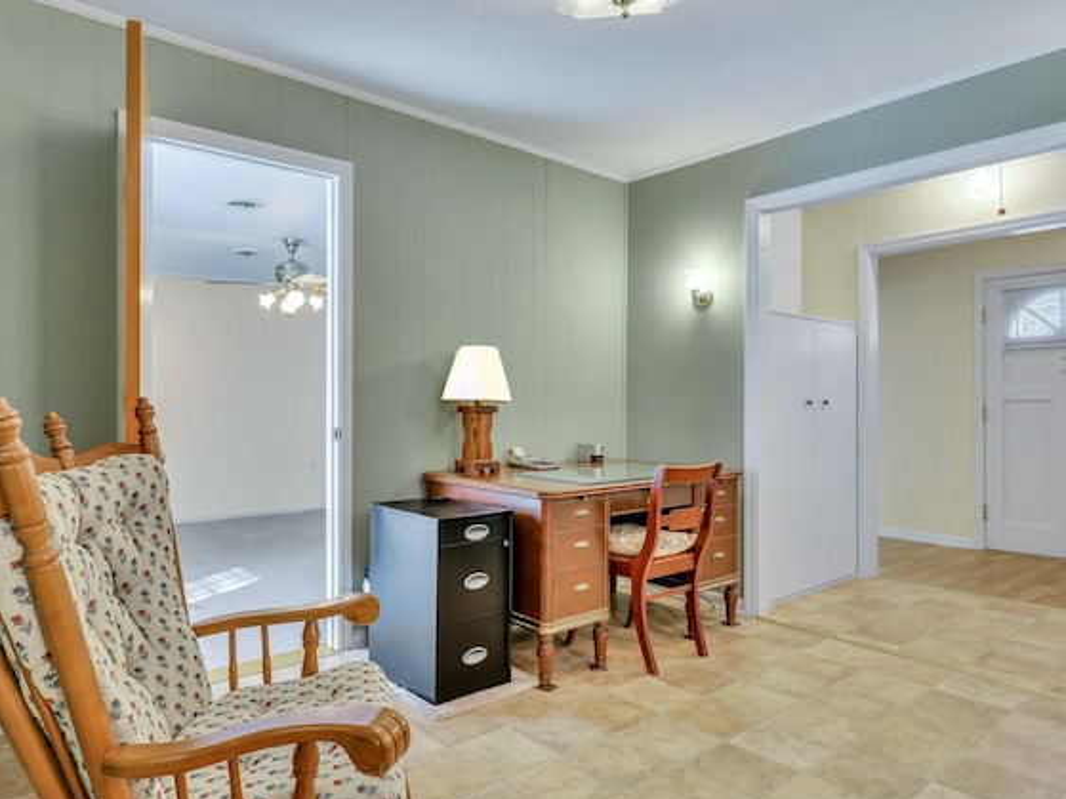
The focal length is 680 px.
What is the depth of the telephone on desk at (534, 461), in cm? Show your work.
Opposite edges: (506, 454), (559, 467)
Real span ≈ 29.5 cm
Span in the image = √((559 − 506)² + (467 − 454)²) = 55 px
Distance from the camera = focal length × real span / span in the image = 680 × 29.5 / 55 = 364.7 cm
